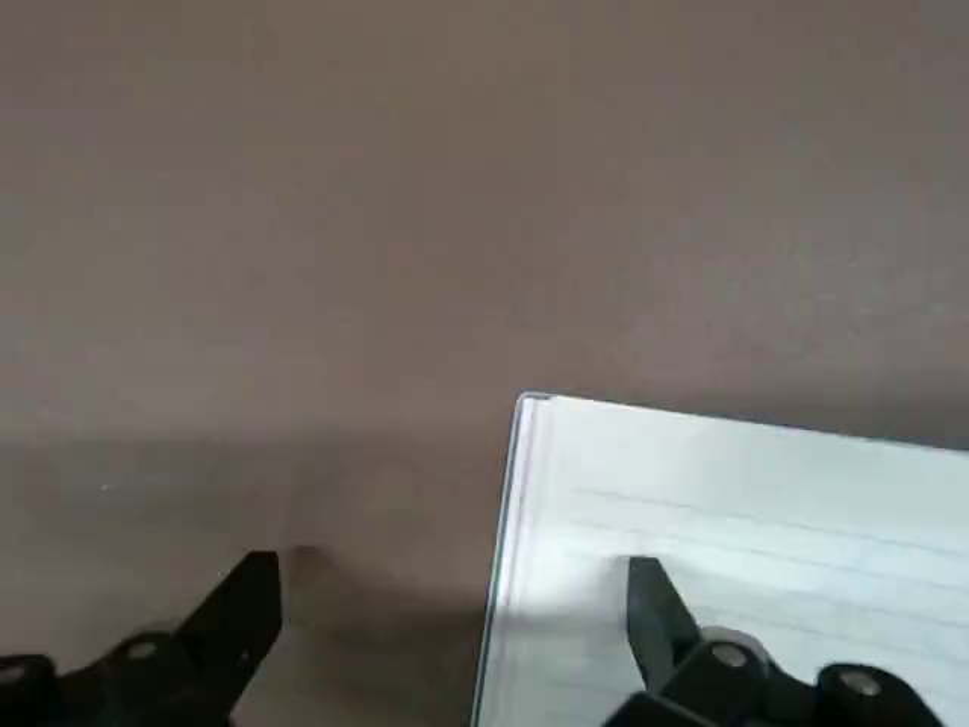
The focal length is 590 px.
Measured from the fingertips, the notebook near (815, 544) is 8.9 cm away.
